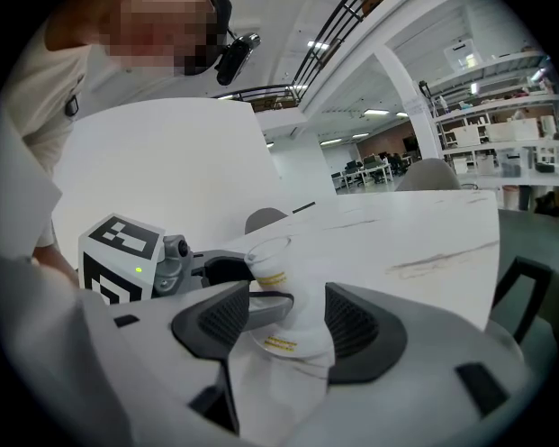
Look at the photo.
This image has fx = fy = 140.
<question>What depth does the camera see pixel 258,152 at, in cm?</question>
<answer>approx. 137.7 centimetres</answer>
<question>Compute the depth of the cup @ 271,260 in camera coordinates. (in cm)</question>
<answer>approx. 13.4 centimetres</answer>
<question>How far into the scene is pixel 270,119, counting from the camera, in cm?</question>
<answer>approx. 276.7 centimetres</answer>
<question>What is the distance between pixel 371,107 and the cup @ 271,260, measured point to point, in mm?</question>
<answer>approx. 5654 millimetres</answer>
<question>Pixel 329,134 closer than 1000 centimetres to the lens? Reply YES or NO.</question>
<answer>YES</answer>
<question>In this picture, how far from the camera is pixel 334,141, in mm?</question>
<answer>approx. 4754 millimetres</answer>
